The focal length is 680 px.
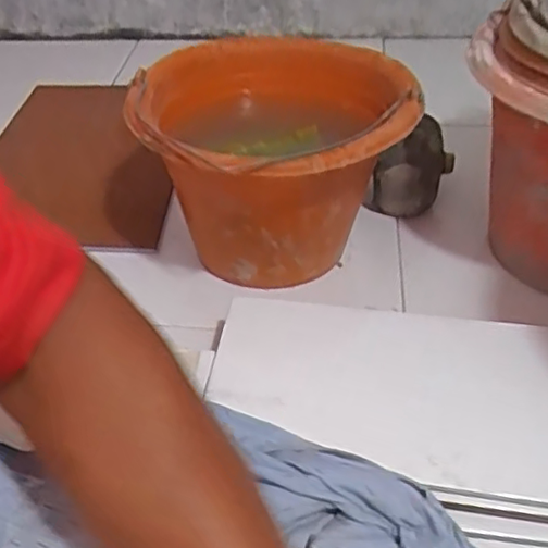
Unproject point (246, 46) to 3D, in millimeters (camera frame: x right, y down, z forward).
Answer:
(-30, -230, 720)

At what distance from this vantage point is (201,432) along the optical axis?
289 millimetres

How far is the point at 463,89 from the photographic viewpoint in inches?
45.92

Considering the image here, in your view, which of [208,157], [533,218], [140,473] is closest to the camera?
[140,473]

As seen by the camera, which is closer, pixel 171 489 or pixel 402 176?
pixel 171 489

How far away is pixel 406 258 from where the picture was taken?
718 mm

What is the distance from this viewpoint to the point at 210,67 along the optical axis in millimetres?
704

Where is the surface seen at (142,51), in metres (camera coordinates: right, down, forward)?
(-0.234, -0.389, 1.231)

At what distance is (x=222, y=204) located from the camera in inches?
22.90

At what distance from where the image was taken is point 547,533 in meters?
0.452

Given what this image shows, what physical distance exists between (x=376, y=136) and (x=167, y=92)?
0.214 metres

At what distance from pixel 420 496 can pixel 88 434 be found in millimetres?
237

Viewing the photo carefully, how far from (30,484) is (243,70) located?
1.553 feet

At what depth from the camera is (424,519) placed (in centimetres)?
41.7

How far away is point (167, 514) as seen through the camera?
26.2 cm

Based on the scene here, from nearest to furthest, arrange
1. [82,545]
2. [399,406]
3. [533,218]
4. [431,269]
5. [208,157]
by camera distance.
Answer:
[82,545], [208,157], [399,406], [533,218], [431,269]

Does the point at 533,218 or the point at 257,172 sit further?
the point at 533,218

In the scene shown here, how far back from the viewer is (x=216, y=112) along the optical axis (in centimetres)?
67.7

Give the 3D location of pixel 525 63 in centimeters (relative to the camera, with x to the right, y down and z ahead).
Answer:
(18.9, -15.7, 55.4)

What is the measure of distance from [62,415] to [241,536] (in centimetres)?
9.0

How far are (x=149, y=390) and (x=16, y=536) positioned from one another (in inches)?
6.73

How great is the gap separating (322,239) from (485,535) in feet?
0.922

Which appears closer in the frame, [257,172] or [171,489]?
[171,489]
